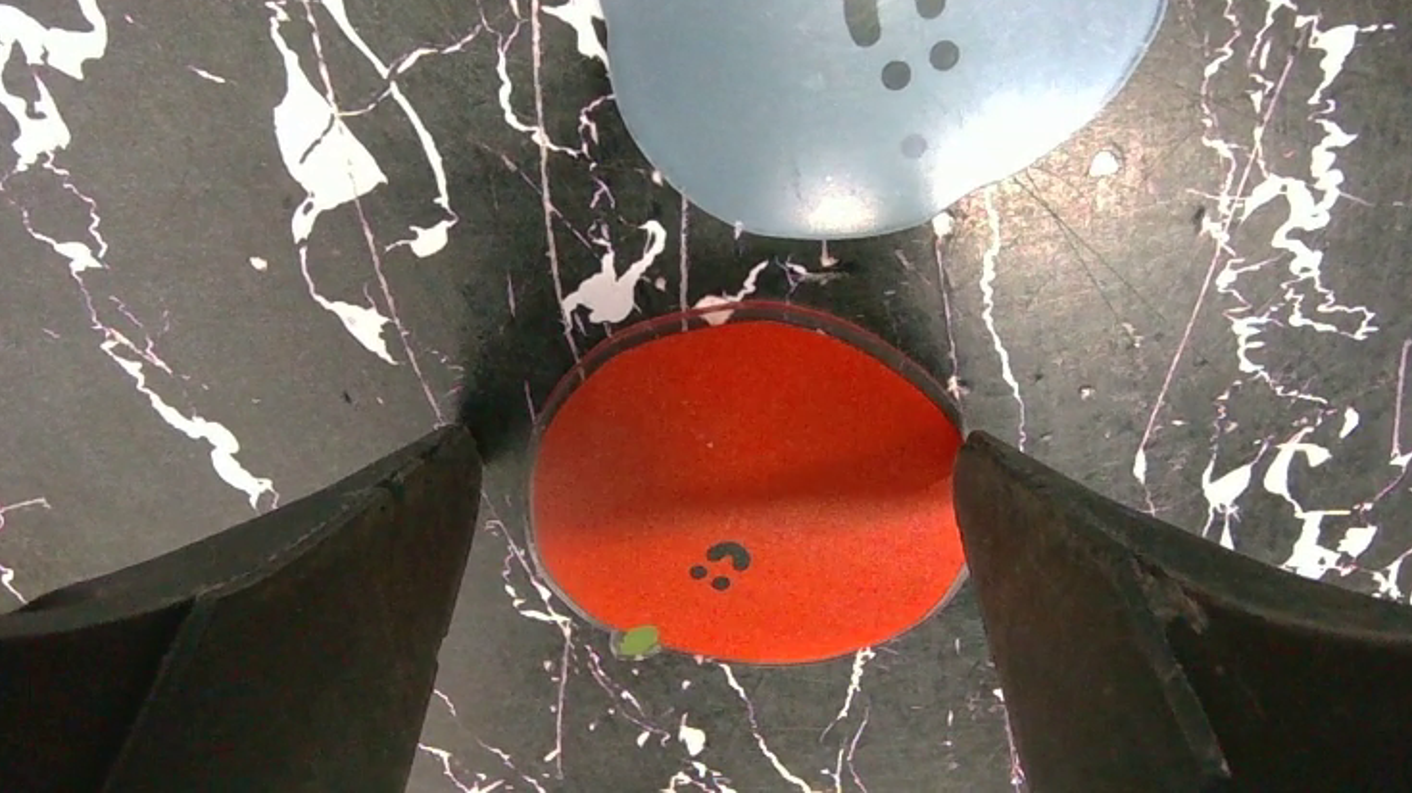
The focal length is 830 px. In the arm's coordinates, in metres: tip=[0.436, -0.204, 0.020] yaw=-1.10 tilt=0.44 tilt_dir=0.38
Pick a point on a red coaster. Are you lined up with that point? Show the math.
Red coaster: pixel (744, 519)
Spot straight below the gripper: (713, 438)
Gap right in the image ≈ 0.005 m
Gap up in the image ≈ -0.018 m
Image right, in the arm's axes = (cos(yaw), sin(yaw)) = (cos(-1.10), sin(-1.10)) = (0.454, -0.891)
Image up, in the arm's axes = (-sin(yaw), cos(yaw)) = (0.891, 0.454)
Move = gap right · image right + gap up · image up = 0.005 · (0.454, -0.891) + (-0.018) · (0.891, 0.454) = (-0.014, -0.013) m
Goal = tip + move = (0.436, -0.204) + (-0.014, -0.013) = (0.422, -0.217) m
Length of the move = √((-0.014)² + (-0.013)²) = 0.019 m
Lined up (within 0.02 m)? 0.019 < 0.02, so yes
